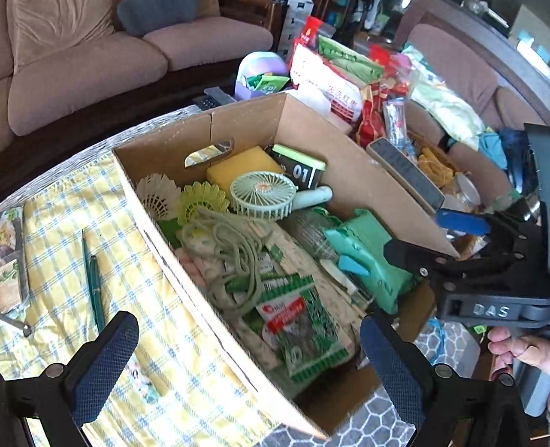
### Estimate how far point [355, 86] lies from the yellow checked cloth at pixel [48, 220] in the physical scene. Answer in cm. Use a full sentence.
The Euclidean distance from the yellow checked cloth at pixel [48, 220] to point [355, 86] measures 57.5 centimeters.

### Estimate how far the cardboard box at pixel [340, 142] lies from the green lid at pixel [297, 155] in the physical scene. Answer in cm. Use a full sentence.
The Euclidean distance from the green lid at pixel [297, 155] to the cardboard box at pixel [340, 142] measures 6.8 centimeters.

### Estimate how far point [280, 253] lies from point [159, 333] in the physical scene. Answer in cm. Use a full sentence.
The Euclidean distance from point [159, 333] to point [280, 253] measures 18.0 centimeters.

### Estimate how far point [422, 272] lies from point [421, 370] in the physical scene. Answer in cm. Use a full sentence.
The Euclidean distance from point [421, 370] to point [422, 272] measures 9.4 centimeters.

### Estimate how far point [134, 101] lies from point [396, 441] in the physical scene. Answer in cm. Use a full sentence.
The Euclidean distance from point [396, 441] to point [134, 101] measures 120.3 centimeters.

### Would you say point [421, 370] lies more than 20 centimeters from where the camera is? (Y/N)
N.

### How far does the yellow checked cloth at pixel [48, 220] lie from the point of view of this shot, in cm? Use a full sentence.
From the viewpoint of this photo, the yellow checked cloth at pixel [48, 220] is 31.4 centimeters away.

### Guess how far the cardboard box at pixel [340, 142] is from the lens. Answer in cm. Use a full sentence.
The cardboard box at pixel [340, 142] is at a depth of 34.9 centimeters.

